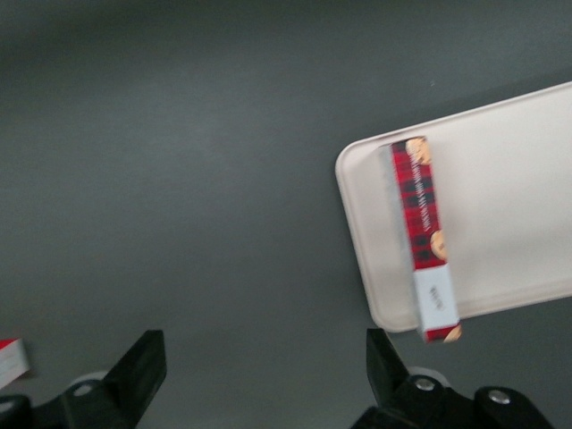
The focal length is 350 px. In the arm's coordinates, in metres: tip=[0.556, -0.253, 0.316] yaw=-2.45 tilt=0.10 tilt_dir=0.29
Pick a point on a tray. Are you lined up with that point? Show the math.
Tray: at (503, 154)
Where the gripper would land: (299, 228)
Gap right in the picture ~ 0.258 m
Gap up in the picture ~ 0.095 m
Picture right, in the arm's axes = (cos(yaw), sin(yaw)) = (cos(-2.45), sin(-2.45)) = (-0.770, -0.638)
Picture up, in the arm's axes = (-sin(yaw), cos(yaw)) = (0.638, -0.770)
Move = gap right * picture right + gap up * picture up = 0.258 * (-0.770, -0.638) + 0.095 * (0.638, -0.770) = (-0.138, -0.238) m
Goal = tip + move = (0.556, -0.253) + (-0.138, -0.238) = (0.418, -0.491) m
Length of the move = sqrt((-0.138)**2 + (-0.238)**2) = 0.275 m
Lined up (within 0.02 m)? 0.275 >= 0.02, so no
